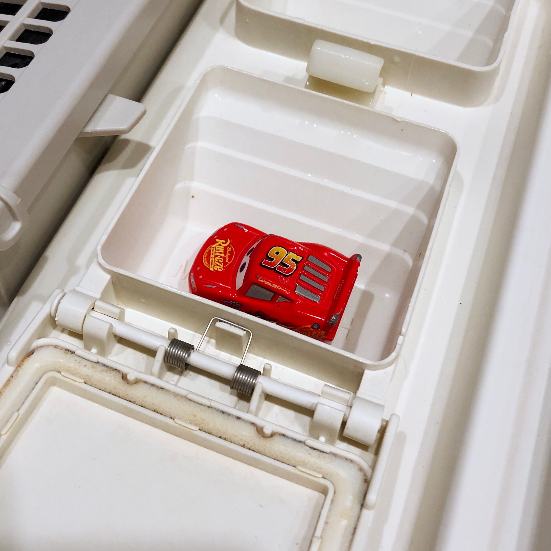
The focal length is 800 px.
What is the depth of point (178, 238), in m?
0.21
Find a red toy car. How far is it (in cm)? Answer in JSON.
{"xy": [275, 279], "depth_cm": 19.0}
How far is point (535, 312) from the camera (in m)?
0.18
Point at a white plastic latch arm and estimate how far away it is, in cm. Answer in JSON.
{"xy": [344, 66], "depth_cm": 20.5}
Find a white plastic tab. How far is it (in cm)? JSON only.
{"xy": [381, 462], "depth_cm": 15.8}
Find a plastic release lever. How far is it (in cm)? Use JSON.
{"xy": [113, 117], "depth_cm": 18.3}
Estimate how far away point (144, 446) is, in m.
0.16
